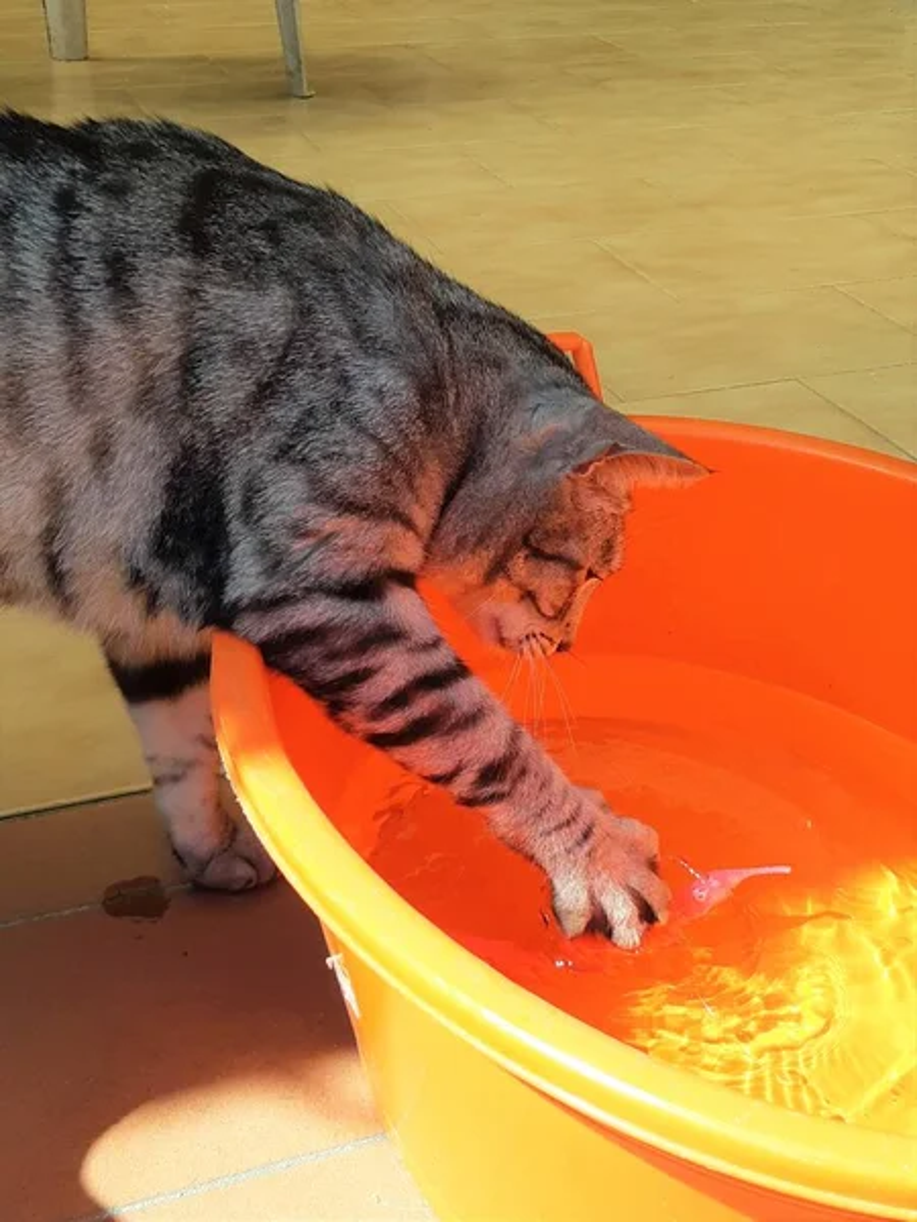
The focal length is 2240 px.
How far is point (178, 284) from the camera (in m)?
0.813
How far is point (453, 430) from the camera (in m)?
0.832
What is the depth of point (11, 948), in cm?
90.3
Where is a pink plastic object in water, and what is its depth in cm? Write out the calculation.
Location: (714, 889)
Edges: (673, 907), (789, 866)
Apparent span = √((789 - 673)² + (907 - 866)²) = 123 px
Real span ≈ 5.0 cm
Depth = focal length × real span / apparent span = 2240 × 5.0 / 123 = 91.1 cm
